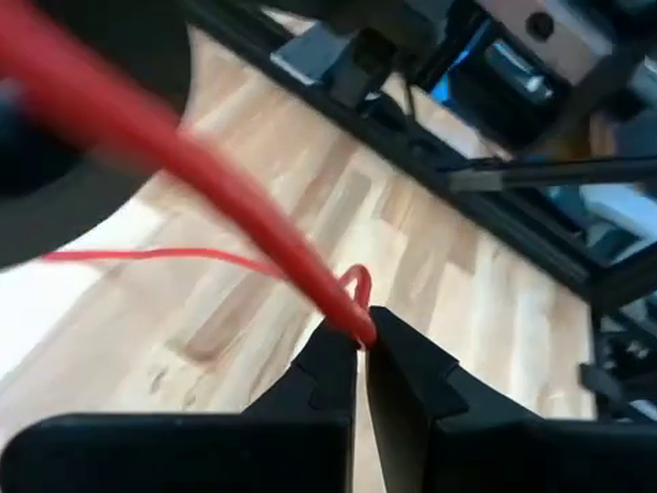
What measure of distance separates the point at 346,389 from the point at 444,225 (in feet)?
1.38

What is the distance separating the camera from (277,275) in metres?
0.33

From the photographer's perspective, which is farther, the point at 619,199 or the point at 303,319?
the point at 619,199

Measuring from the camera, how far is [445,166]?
18.82 inches

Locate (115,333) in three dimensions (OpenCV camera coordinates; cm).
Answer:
(-12.6, 5.2, 25.6)

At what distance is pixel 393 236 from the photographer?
0.42m

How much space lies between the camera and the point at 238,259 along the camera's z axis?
32.5 centimetres

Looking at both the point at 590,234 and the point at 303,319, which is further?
the point at 590,234

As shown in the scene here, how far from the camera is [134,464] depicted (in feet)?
0.11

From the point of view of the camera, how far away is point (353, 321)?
0.09 m

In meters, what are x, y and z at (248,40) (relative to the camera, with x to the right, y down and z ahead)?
(-0.083, -0.213, 0.455)

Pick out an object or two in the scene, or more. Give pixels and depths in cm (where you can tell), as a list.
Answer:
- small bend (351, 304)
- thin stretch (141, 254): 29.1 cm

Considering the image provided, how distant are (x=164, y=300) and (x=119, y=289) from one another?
28 millimetres

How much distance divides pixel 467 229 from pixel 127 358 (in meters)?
0.36

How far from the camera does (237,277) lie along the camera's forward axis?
0.32 meters

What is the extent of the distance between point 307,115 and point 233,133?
0.10 m

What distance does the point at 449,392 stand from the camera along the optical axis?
0.208 feet

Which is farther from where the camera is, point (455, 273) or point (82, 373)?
point (455, 273)
